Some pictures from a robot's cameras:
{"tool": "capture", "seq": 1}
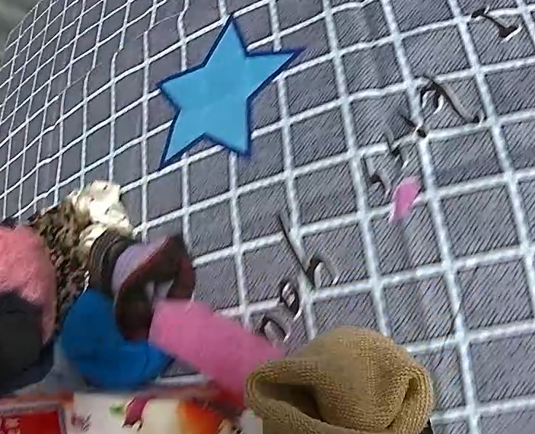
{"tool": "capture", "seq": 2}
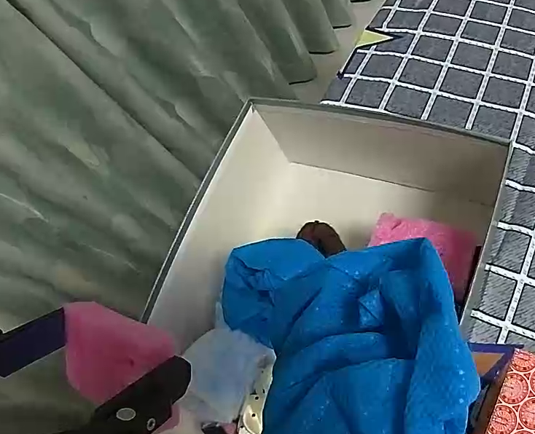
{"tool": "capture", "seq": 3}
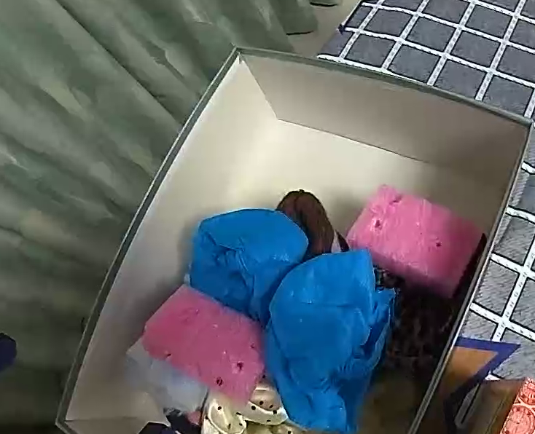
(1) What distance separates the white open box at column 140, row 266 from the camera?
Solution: The depth is 11.7 inches.
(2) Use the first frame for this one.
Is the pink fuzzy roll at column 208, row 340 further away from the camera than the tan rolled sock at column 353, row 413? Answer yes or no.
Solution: Yes
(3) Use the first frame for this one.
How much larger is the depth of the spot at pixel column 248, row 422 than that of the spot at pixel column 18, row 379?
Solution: 2.7 inches.
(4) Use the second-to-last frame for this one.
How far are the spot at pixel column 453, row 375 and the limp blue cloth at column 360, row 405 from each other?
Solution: Roughly 0.7 inches in a straight line.
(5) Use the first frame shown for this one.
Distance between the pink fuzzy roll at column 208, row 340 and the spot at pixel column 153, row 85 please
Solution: The distance is about 9.5 inches.
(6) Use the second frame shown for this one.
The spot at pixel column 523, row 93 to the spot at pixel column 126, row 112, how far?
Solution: Close to 26.6 inches.
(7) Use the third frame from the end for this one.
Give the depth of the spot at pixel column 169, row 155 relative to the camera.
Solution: That's 13.7 inches.
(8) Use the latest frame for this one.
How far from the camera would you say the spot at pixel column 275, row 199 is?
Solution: Estimated at 14.2 inches.
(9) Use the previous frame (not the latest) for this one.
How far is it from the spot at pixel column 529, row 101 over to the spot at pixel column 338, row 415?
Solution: ~15.4 inches
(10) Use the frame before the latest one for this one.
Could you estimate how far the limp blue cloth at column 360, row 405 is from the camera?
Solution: Approximately 3.0 inches.
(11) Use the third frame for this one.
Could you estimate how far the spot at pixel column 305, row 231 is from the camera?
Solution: The spot at pixel column 305, row 231 sits about 10.2 inches away.
